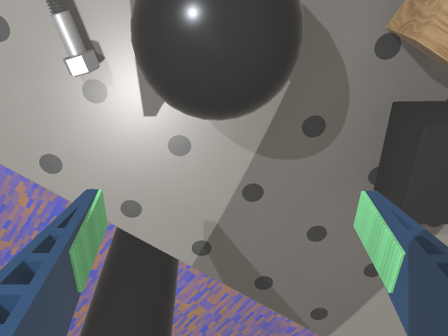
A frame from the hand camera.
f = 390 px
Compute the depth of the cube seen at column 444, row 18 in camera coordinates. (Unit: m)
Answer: ~0.143 m
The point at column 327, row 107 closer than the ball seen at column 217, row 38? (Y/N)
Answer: N
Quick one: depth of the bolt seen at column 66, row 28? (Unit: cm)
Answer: ~15.8 cm
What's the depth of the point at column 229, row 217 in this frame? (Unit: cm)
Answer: ~21.9 cm
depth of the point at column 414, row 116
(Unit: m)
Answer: ~0.172 m
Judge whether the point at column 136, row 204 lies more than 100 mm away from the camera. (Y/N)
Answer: Y
